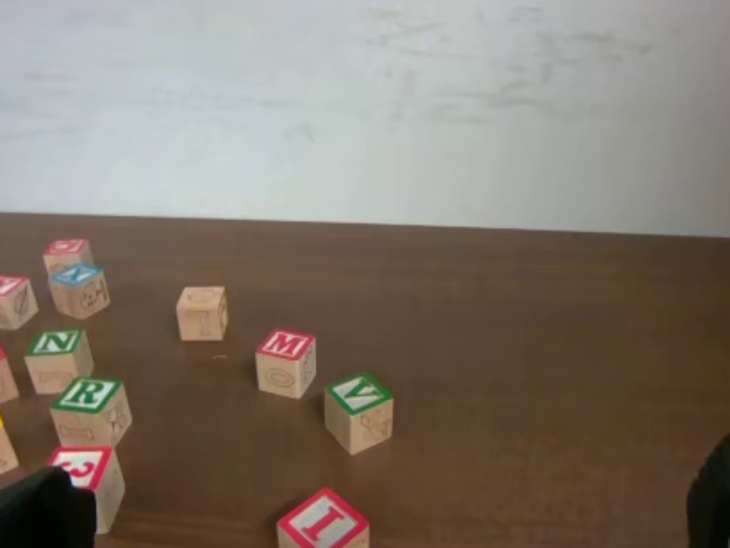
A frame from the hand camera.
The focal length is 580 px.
### In the robot's view, is the green-faced cube seen at [359, 400] narrower than 11 cm?
Options: Yes | No
Yes

### Image question: is the block seen at [323, 531] up or down from the green-faced cube seen at [359, 400]?
Options: down | up
down

